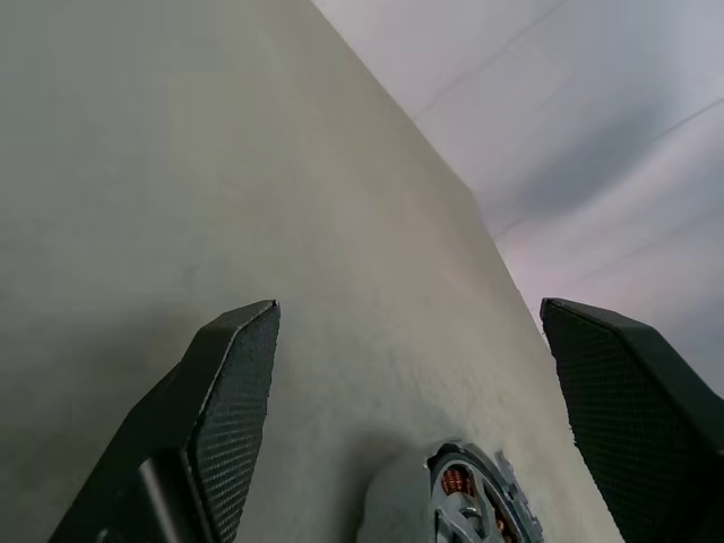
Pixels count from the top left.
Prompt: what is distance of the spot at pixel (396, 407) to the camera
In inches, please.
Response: 8.6

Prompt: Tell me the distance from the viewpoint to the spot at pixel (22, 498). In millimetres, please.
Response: 81

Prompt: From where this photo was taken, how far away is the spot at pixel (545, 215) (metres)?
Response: 0.894

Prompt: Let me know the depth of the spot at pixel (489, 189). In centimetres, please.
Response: 85.7

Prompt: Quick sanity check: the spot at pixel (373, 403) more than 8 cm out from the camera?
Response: Yep

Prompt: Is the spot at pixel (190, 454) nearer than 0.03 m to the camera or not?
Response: Nope

